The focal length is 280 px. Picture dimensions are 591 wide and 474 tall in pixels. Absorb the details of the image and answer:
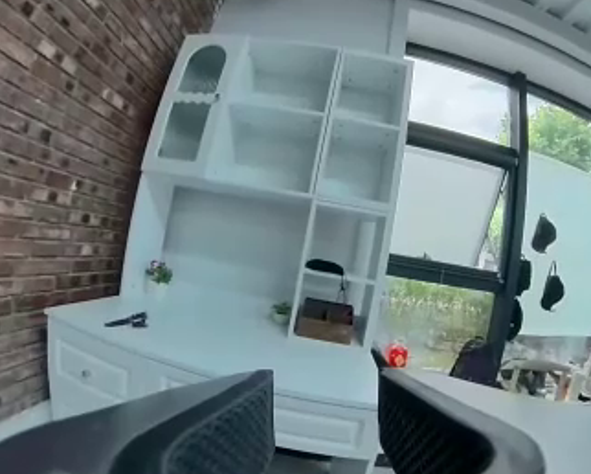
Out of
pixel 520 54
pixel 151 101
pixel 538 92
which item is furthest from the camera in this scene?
pixel 538 92

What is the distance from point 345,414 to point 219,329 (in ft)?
1.673

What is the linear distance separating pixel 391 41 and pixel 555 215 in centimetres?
160.2

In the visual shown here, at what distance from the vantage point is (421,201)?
61.76 inches

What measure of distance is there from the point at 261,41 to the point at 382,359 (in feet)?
5.409

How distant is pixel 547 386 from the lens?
45.52 inches

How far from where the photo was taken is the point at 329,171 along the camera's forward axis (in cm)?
118.0

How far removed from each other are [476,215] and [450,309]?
0.619 metres

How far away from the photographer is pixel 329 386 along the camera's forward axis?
614 mm

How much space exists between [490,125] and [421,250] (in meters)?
1.009

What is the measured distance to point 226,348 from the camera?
75.5 centimetres

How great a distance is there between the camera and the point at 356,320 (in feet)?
3.682

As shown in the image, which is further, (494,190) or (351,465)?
(494,190)

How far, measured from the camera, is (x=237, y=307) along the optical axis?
3.901 ft

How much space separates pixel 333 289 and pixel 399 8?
1.645 meters

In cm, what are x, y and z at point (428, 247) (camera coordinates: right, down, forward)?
(79.8, 6.1, 155.3)

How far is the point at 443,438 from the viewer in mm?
58

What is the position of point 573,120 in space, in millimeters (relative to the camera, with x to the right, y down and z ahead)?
(2143, -930, 1457)

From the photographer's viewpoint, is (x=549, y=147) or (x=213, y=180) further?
(x=549, y=147)

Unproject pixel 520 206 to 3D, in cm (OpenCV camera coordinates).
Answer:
(139.0, -19.2, 140.4)

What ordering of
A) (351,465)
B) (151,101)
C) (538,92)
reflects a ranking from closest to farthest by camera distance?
(351,465), (151,101), (538,92)

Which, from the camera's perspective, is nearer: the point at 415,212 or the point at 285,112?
the point at 285,112

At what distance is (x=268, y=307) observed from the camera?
1.177m
